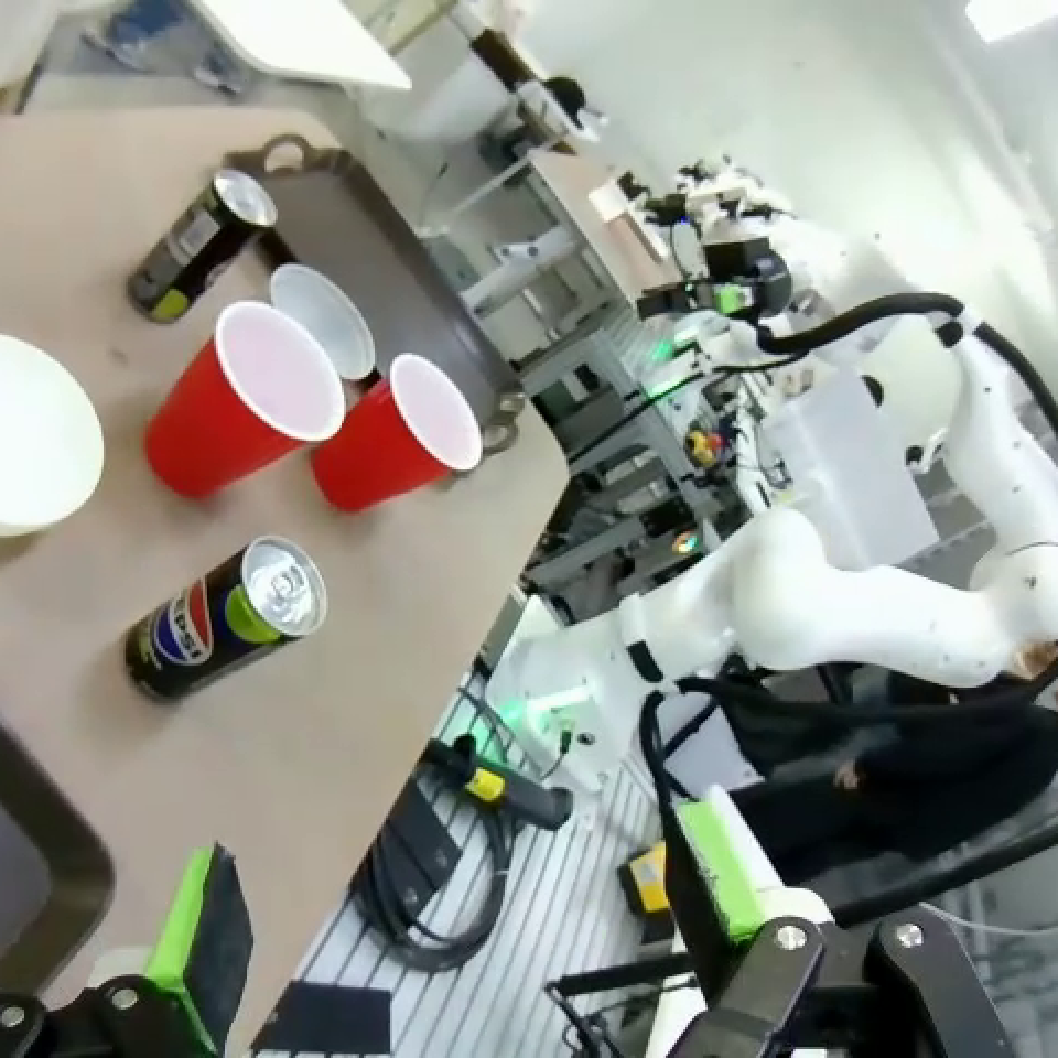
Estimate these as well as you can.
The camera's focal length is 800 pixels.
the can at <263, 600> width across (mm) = 46
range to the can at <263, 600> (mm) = 358
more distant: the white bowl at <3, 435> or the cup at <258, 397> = cup
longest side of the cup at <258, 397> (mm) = 126
